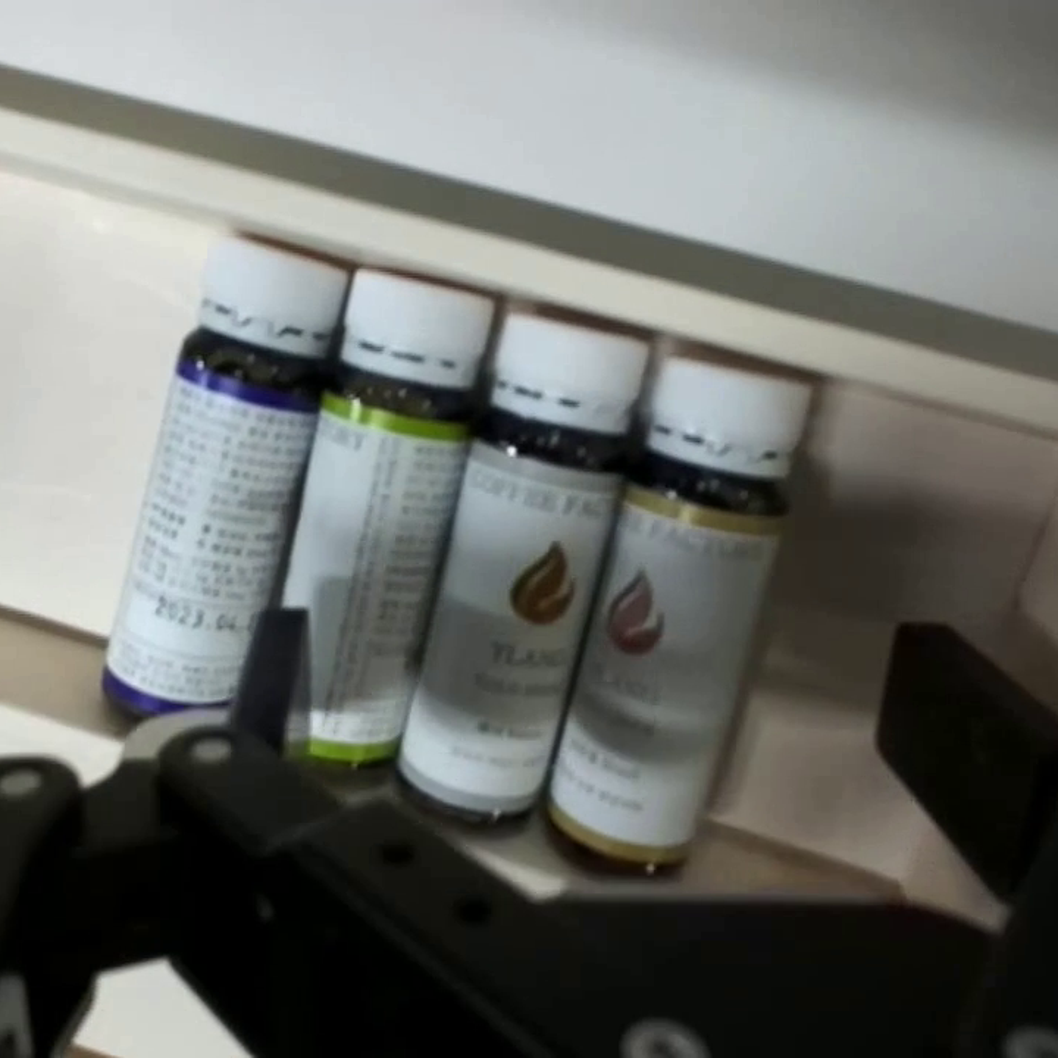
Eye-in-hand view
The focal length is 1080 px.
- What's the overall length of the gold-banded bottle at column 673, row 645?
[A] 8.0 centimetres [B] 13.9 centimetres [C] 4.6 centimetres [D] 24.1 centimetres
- A
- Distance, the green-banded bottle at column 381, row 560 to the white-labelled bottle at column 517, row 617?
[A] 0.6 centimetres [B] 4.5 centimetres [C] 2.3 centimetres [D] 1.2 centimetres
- C
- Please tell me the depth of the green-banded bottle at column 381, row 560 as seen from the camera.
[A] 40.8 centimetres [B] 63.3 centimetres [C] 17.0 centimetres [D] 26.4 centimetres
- C
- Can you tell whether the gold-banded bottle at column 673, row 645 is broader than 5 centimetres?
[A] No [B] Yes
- A
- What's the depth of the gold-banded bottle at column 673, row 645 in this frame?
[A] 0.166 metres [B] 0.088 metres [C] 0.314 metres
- A
